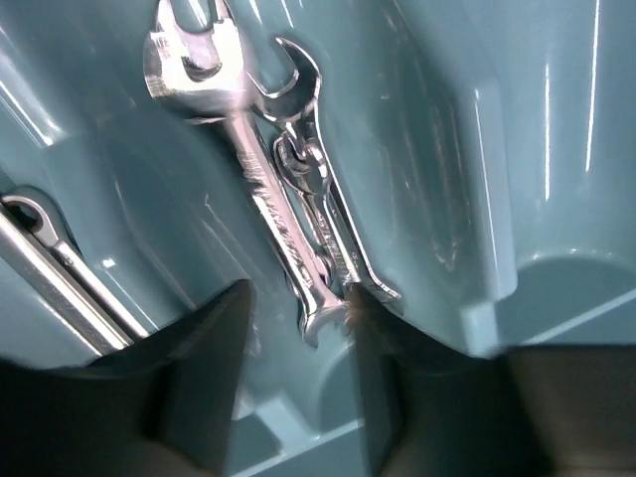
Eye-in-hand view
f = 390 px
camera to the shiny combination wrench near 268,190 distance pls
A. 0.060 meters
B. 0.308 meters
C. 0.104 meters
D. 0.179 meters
D
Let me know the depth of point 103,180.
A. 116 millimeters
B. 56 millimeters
A
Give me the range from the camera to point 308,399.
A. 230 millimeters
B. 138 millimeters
A
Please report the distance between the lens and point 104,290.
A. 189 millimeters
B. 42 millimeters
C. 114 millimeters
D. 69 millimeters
A
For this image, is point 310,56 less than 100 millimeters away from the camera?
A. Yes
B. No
B
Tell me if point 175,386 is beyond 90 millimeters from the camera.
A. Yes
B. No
B
